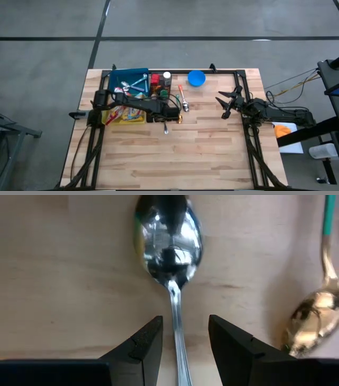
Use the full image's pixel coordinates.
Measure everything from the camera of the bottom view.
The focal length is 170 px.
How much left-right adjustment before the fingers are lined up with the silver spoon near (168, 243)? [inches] 0.4 in to the left
